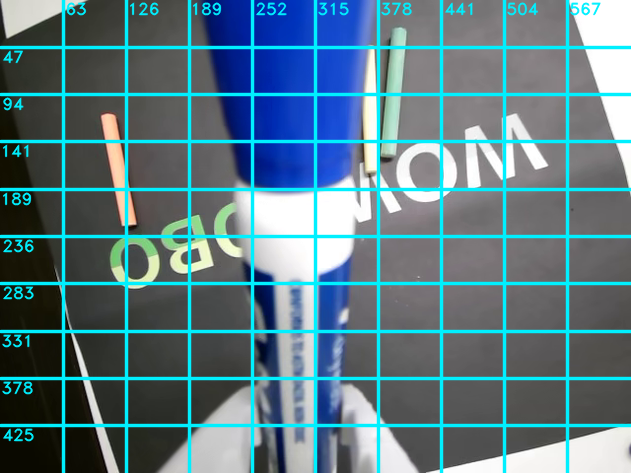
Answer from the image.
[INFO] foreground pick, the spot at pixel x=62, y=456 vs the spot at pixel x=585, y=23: The spot at pixel x=585, y=23
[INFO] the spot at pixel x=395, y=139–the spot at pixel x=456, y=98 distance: 4.9 cm
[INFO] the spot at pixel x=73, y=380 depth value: 98.5 cm
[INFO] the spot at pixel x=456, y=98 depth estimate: 22.6 cm
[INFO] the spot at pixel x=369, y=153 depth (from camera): 22.6 cm
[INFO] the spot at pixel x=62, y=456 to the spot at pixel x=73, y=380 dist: 24.9 cm
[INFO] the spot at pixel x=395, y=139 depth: 22.3 cm
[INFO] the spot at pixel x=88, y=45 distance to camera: 25.3 cm
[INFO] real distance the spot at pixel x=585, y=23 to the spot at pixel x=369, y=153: 16.2 cm
